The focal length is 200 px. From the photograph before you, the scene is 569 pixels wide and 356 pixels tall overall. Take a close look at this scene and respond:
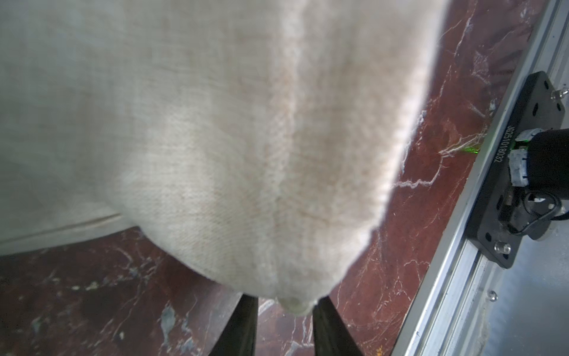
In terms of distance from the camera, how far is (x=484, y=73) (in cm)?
20.5

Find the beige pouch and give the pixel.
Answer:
(231, 138)

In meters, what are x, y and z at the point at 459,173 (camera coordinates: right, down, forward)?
(0.172, -0.004, 0.195)

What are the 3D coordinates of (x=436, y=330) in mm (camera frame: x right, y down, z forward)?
(144, 135, 187)

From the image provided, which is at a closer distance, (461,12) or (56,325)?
(56,325)

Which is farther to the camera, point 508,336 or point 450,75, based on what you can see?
point 508,336

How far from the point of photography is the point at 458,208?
7.68 inches

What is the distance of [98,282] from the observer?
0.327ft

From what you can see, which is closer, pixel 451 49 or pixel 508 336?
pixel 451 49

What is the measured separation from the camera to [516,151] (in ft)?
0.657

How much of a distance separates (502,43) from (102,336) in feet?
1.328

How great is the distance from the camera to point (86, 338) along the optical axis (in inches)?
3.88

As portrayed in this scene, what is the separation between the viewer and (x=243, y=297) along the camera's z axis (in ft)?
0.274

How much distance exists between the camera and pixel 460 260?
19.6 cm

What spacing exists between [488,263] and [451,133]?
138 millimetres

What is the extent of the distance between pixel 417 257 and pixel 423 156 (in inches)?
3.34

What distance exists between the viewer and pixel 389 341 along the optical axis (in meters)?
0.168

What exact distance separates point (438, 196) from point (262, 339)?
186 mm
